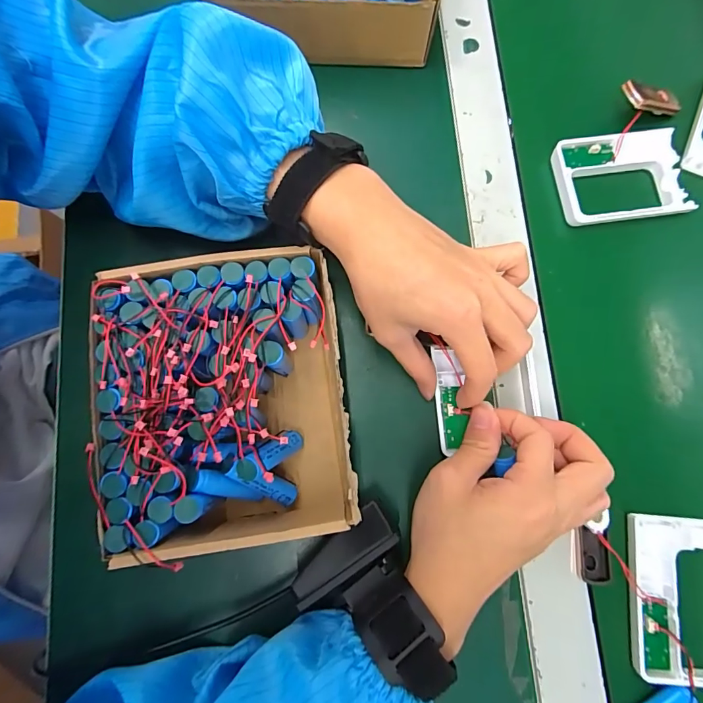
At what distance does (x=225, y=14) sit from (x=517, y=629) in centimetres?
38.1

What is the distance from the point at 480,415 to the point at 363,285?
10.8cm

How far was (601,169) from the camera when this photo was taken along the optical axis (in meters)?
0.32

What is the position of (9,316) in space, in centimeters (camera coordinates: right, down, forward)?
(-32.3, -3.3, 39.3)

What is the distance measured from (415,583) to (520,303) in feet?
0.54

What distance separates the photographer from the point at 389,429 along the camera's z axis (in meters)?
0.29

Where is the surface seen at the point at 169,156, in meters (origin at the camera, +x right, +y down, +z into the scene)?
(-0.105, -0.112, 0.240)

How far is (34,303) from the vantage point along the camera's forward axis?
1.373 ft

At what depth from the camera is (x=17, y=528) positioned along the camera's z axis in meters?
0.34

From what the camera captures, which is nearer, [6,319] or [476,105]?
[476,105]

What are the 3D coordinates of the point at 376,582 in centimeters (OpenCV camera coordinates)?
(1.4, 12.9, 23.2)

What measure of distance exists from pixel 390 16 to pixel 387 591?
1.210ft

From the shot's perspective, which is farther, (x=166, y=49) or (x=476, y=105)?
(x=476, y=105)

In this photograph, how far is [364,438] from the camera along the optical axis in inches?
11.31

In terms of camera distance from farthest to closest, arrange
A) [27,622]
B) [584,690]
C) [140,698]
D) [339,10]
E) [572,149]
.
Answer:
[27,622] > [572,149] > [339,10] > [584,690] > [140,698]

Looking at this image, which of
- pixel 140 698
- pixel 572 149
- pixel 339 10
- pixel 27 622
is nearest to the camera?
pixel 140 698

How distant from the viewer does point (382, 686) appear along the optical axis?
0.20 metres

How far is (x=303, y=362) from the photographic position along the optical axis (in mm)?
288

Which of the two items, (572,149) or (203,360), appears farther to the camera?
(572,149)

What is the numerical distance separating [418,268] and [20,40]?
24.9cm

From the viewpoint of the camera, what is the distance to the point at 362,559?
0.777 ft

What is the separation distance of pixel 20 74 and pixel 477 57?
1.043ft

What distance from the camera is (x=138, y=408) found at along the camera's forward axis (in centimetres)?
22.9
